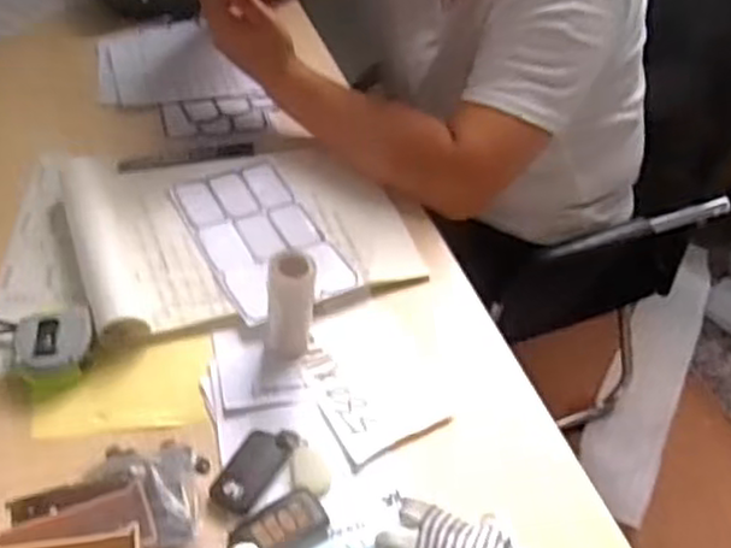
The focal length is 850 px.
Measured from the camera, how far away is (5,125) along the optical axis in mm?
895

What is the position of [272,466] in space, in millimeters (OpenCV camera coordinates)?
(-73, 152, 663)

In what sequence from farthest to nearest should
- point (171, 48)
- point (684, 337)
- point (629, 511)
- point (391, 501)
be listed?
point (684, 337) > point (629, 511) > point (171, 48) > point (391, 501)

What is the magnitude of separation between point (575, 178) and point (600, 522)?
52.9 centimetres

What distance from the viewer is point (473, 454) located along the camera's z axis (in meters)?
0.70

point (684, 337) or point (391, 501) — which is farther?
point (684, 337)

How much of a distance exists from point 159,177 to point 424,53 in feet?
1.29

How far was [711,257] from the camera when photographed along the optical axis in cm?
189.9

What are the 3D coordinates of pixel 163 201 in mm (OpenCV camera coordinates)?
(-199, -71, 830)

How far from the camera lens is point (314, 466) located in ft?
2.20

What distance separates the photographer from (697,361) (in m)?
1.75

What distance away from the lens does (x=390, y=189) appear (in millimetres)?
886

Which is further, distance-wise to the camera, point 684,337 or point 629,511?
point 684,337

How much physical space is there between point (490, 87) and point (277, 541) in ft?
1.77

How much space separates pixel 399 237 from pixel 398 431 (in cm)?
22.4

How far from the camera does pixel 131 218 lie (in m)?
0.81

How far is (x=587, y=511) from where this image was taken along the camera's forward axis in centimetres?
67.9

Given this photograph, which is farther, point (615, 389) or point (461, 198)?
point (615, 389)

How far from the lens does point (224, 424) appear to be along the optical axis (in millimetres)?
690

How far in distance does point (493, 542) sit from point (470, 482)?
92mm

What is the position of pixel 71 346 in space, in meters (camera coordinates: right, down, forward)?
(-0.244, 0.060, 0.696)

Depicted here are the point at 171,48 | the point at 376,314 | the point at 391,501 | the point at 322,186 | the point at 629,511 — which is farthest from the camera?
the point at 629,511

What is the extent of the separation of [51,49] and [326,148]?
0.36 meters
